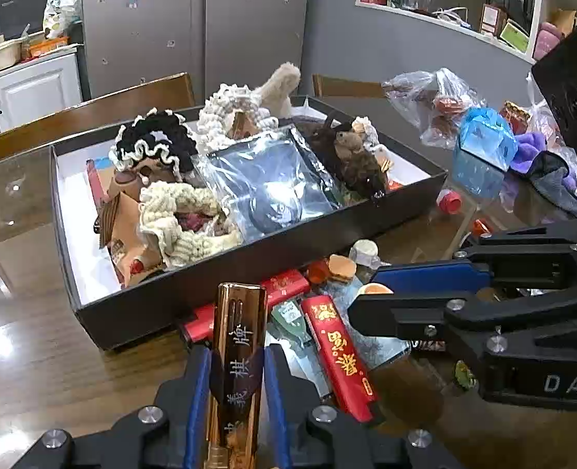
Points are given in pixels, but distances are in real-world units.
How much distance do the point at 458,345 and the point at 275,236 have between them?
0.106 m

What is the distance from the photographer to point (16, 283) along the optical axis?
0.533 feet

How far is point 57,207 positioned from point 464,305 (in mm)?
232

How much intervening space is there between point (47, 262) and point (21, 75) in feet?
4.827

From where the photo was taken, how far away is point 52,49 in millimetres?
1029

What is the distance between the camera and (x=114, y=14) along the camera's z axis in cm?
77.8

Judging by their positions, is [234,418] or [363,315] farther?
[363,315]

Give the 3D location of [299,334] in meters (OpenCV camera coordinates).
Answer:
(0.007, 0.053, 0.166)

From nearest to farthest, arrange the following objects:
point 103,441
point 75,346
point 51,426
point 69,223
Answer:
1. point 103,441
2. point 51,426
3. point 75,346
4. point 69,223

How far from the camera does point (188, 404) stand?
7.8 centimetres

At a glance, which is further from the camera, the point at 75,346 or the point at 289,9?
the point at 289,9

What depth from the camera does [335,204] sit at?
0.678 ft

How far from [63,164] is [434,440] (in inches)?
13.16

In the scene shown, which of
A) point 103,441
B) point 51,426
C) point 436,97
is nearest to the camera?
point 103,441

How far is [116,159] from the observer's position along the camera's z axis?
17.2 cm

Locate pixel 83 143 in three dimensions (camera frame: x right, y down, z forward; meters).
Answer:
(-0.192, -0.094, 0.251)

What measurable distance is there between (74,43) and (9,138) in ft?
4.218

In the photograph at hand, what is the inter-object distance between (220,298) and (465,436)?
160 millimetres

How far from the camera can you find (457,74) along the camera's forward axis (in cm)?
84.2

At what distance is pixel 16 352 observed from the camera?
126 mm

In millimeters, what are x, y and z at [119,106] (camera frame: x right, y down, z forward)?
(-273, -226, 451)

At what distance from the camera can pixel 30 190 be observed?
247 millimetres
